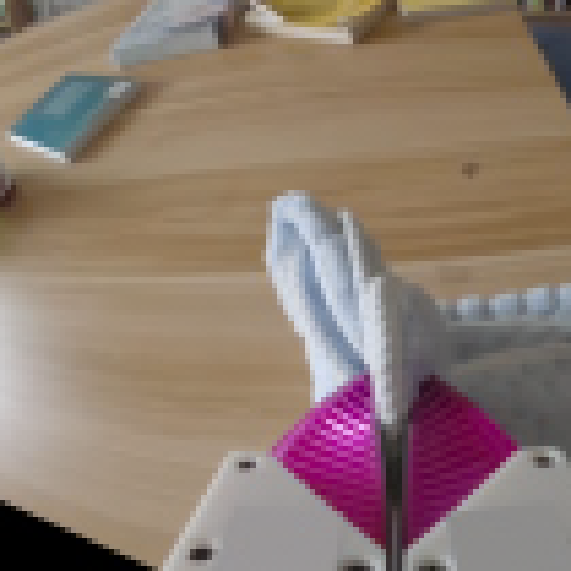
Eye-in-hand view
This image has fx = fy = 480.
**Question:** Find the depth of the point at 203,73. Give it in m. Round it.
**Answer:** 0.65m

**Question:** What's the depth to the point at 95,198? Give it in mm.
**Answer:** 549mm

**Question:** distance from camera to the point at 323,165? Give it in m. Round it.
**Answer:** 0.47m

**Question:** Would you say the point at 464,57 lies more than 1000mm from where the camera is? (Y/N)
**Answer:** N

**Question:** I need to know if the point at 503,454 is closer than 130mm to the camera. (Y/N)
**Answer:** Y

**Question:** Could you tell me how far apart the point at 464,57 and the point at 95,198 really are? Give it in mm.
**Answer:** 501mm

